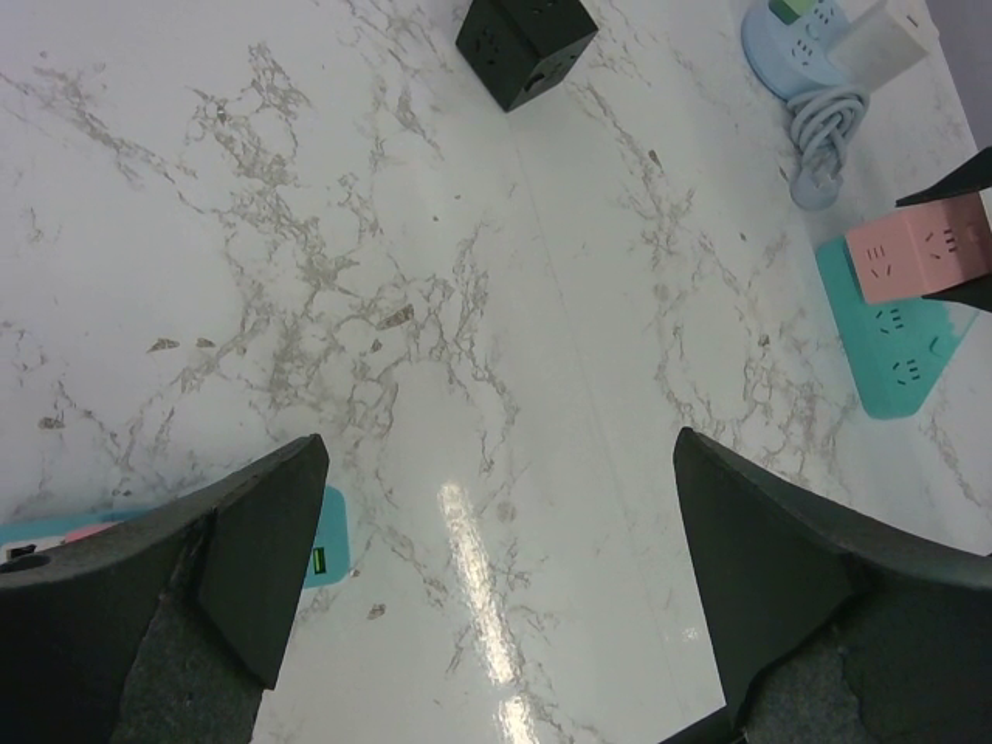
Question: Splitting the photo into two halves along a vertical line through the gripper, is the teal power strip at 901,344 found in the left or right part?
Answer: Right

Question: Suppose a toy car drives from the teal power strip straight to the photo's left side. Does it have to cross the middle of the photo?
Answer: Yes

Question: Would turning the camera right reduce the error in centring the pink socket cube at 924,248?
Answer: Yes

